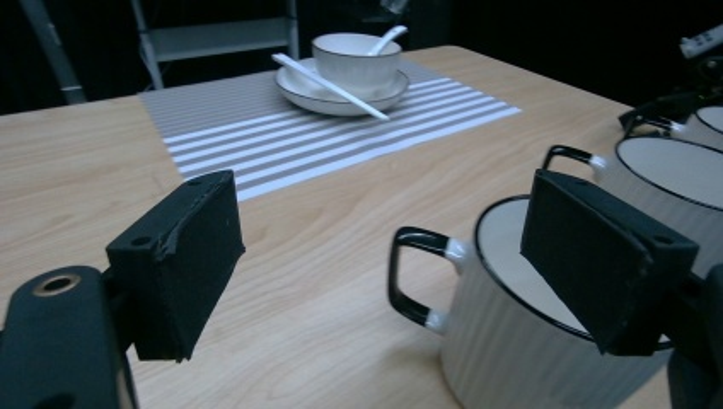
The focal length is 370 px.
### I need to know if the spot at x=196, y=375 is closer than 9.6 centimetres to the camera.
no

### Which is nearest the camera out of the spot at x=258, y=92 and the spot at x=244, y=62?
spot at x=258, y=92

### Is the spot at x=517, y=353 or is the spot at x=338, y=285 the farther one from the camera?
spot at x=338, y=285

